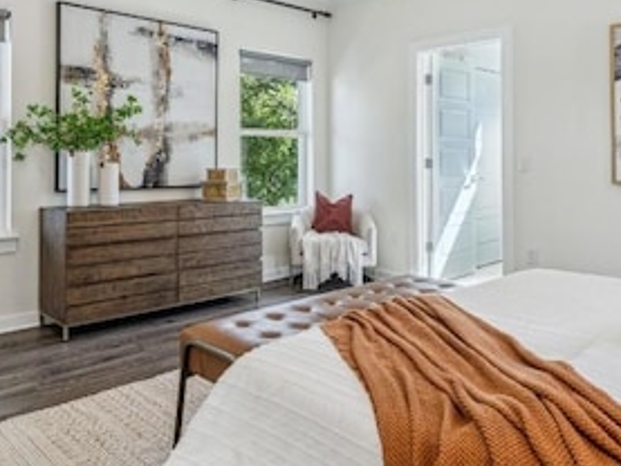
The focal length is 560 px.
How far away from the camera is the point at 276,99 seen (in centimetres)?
527

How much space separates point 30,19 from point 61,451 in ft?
9.01

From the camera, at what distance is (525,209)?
421cm

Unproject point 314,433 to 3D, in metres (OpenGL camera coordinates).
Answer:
(0.01, -0.42, -1.27)

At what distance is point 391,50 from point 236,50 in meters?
1.40

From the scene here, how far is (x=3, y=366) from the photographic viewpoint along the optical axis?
10.2 feet

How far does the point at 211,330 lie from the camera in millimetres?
2119

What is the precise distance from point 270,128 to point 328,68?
93 centimetres

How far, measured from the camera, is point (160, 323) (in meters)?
3.94

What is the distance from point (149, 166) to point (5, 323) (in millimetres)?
1427

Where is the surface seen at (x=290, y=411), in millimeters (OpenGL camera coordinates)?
(-49, -393, -1343)

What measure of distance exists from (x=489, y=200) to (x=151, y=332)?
11.8ft

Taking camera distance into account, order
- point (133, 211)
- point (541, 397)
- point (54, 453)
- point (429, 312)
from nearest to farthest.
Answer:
1. point (541, 397)
2. point (429, 312)
3. point (54, 453)
4. point (133, 211)

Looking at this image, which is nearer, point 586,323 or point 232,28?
point 586,323

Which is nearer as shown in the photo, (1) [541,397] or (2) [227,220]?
(1) [541,397]

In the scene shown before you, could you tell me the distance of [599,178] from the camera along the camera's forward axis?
12.6 ft

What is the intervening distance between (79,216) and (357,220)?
2.61 metres

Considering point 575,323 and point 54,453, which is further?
point 54,453

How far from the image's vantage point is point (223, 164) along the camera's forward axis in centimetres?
479

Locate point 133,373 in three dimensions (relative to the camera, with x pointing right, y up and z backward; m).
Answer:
(-0.93, -0.71, -3.06)

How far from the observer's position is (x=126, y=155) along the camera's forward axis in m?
4.15

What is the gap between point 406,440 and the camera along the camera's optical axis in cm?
111

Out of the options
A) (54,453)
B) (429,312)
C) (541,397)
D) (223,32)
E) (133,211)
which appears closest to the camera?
(541,397)
